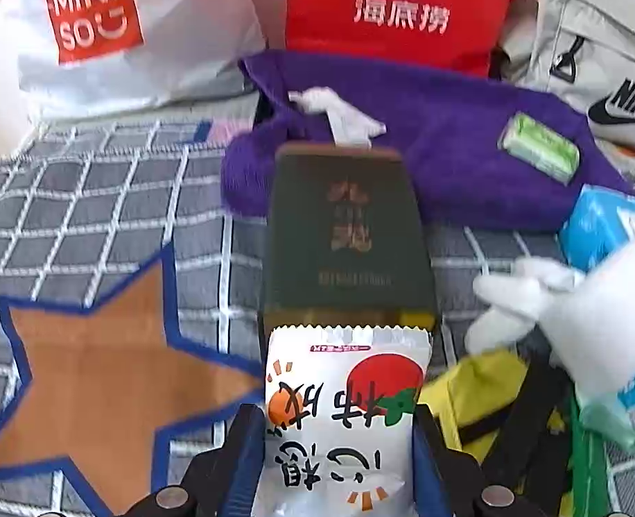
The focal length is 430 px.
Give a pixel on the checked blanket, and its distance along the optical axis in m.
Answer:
(63, 215), 0.281 m

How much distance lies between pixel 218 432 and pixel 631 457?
24.4 cm

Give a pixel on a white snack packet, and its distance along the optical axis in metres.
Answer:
(344,416), 0.111 metres

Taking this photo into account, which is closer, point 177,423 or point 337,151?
point 177,423

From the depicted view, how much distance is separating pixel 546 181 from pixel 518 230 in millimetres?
96

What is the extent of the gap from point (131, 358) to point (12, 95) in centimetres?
54.3

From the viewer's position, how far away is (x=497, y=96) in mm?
420

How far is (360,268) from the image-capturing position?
187 mm

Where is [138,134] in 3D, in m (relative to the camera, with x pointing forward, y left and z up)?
(0.348, 0.159, 0.114)

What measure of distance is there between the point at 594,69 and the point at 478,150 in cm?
21.8

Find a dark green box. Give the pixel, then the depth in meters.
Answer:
(351,236), 0.198 meters

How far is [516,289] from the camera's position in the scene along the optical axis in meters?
0.219

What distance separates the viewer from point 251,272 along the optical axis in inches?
10.10

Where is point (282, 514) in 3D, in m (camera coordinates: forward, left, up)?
(0.104, 0.011, -0.071)

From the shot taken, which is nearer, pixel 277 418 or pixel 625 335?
pixel 277 418

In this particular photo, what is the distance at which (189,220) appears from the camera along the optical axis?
28.4 cm

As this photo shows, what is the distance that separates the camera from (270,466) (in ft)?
0.360

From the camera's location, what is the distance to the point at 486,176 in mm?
344

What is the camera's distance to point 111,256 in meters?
0.260

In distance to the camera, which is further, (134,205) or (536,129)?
(536,129)
